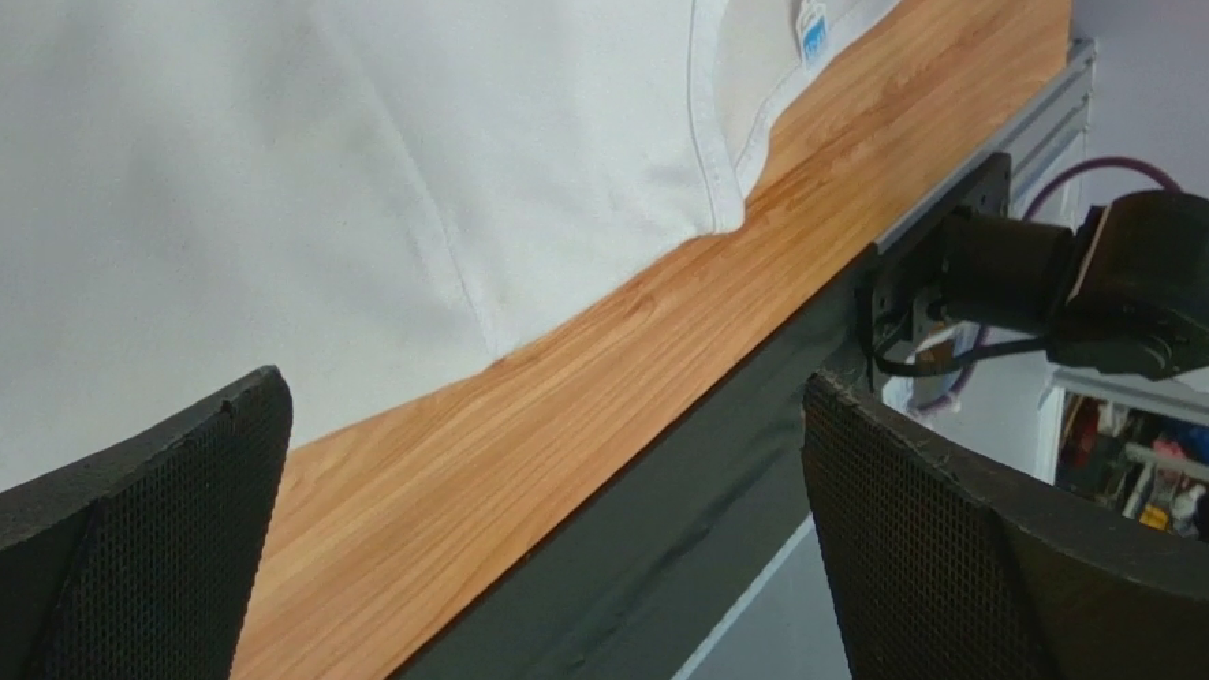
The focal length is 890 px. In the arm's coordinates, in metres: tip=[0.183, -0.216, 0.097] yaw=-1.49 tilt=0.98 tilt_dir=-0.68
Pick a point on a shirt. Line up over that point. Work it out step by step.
Shirt: pixel (278, 48)
Where the gripper would land: (270, 299)
Error right in the image ≈ 0.005 m
Error up in the image ≈ 0.058 m
Image right, in the arm's axes = (cos(yaw), sin(yaw)) = (cos(-1.49), sin(-1.49)) = (0.081, -0.997)
Image up, in the arm's axes = (-sin(yaw), cos(yaw)) = (0.997, 0.081)
Move = error right * image right + error up * image up = 0.005 * (0.081, -0.997) + 0.058 * (0.997, 0.081) = (0.058, 0.000) m
New position = tip + move = (0.183, -0.216) + (0.058, 0.000) = (0.241, -0.216) m
Distance to move = sqrt(0.058^2 + 0.000^2) = 0.058 m
Lined up already (within 0.02 m)? 0.058 >= 0.02, so no
